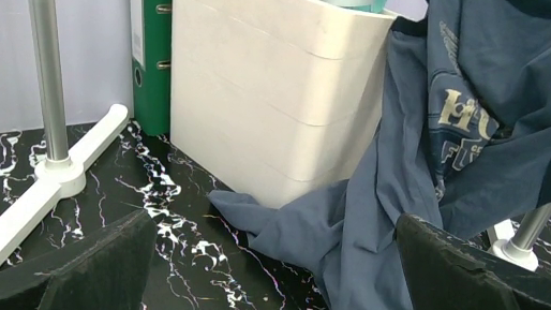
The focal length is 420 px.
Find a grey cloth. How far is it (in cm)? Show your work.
Position in the image: (499, 85)
Endpoints: (388, 59), (544, 201)
Size in the image = √((544 − 388)² + (201 − 59)²) = 211 px
Actual size ≈ 21.0 cm
Distance from the camera = focal length × actual size / size in the image = 420 × 21.0 / 211 = 41.8 cm
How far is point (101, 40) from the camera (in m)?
0.613
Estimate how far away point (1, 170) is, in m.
0.546
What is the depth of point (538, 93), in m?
0.381
